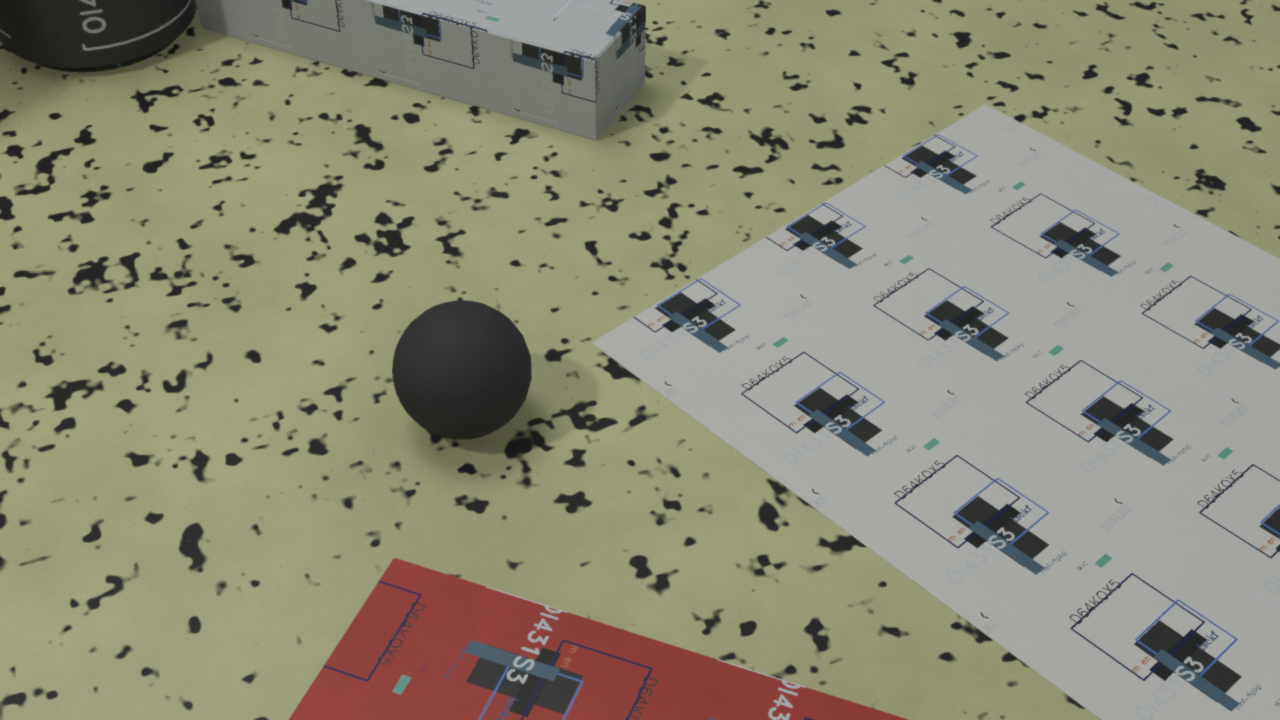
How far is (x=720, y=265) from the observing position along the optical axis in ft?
1.92

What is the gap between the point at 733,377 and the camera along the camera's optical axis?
54.1cm

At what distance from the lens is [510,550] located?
48.6 cm

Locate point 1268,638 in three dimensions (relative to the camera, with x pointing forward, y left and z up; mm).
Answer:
(465, -176, -78)

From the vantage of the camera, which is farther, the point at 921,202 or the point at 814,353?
the point at 921,202

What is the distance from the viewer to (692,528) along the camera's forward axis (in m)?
0.49

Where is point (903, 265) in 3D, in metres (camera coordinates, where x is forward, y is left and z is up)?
(0.585, -0.093, 0.033)

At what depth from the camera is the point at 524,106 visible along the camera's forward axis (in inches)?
25.33

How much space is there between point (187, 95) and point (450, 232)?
0.14 meters

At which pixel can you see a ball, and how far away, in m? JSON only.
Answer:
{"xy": [462, 370], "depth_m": 0.490}

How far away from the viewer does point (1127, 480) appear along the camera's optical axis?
1.671ft

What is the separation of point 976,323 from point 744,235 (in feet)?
0.29

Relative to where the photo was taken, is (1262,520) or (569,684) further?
(1262,520)

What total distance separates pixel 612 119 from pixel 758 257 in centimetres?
9.8

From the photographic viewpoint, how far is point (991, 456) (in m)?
0.52

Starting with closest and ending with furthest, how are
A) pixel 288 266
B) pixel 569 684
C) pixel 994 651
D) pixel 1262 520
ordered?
pixel 569 684 → pixel 994 651 → pixel 1262 520 → pixel 288 266

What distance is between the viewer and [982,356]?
1.805ft

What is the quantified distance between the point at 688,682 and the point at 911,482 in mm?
116
